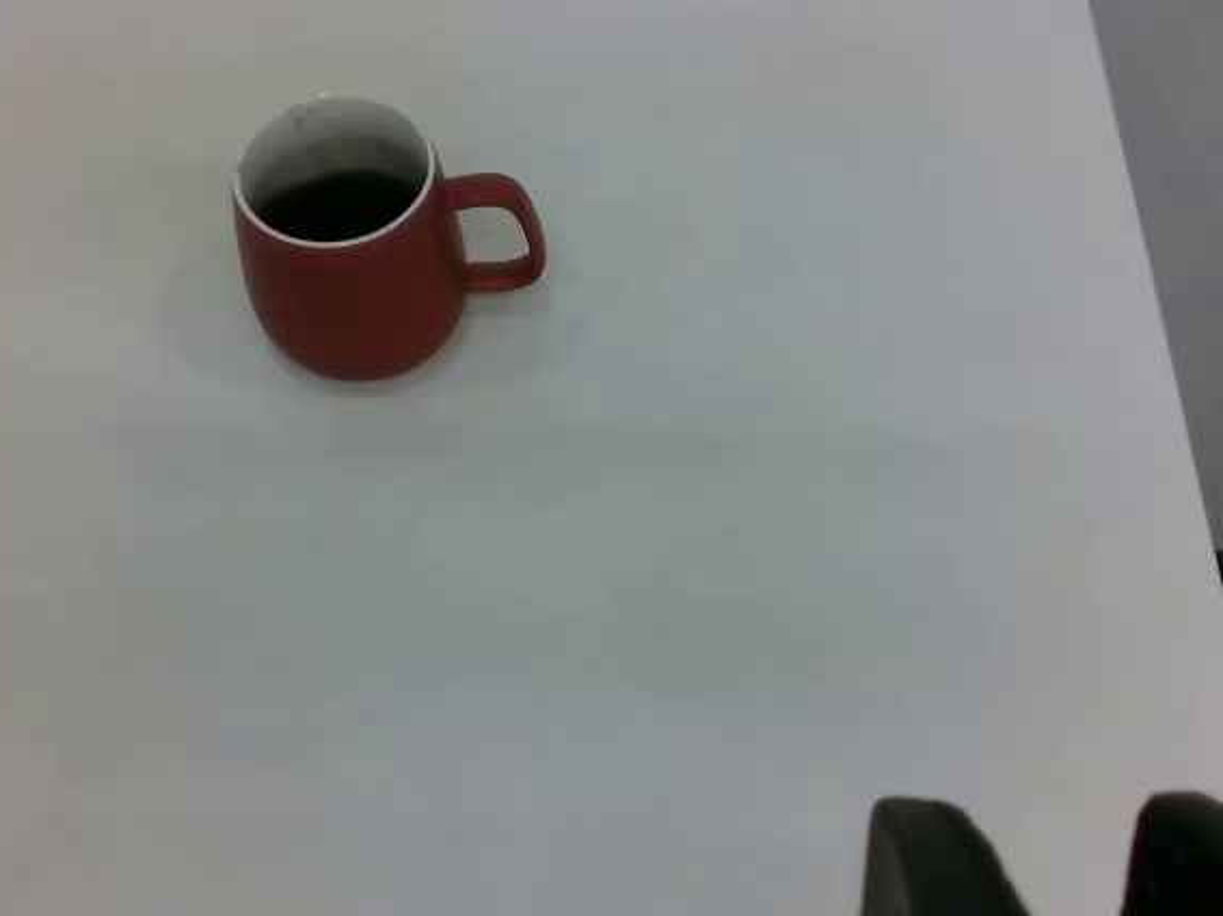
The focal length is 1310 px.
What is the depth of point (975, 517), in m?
0.541
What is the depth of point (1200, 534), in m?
0.536
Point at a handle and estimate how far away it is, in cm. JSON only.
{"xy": [485, 189], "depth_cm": 53.7}
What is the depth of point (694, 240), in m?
0.616
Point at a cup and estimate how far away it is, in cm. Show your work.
Position in the image: (361, 275)
Edge pixels: (287, 111), (449, 336)
Size in the image = sqrt((449 - 287)^2 + (336 - 111)^2) = 277 px
Actual size ≈ 11.2 cm
Distance from the camera = focal length * actual size / size in the image = 1310 * 11.2 / 277 = 53.0 cm
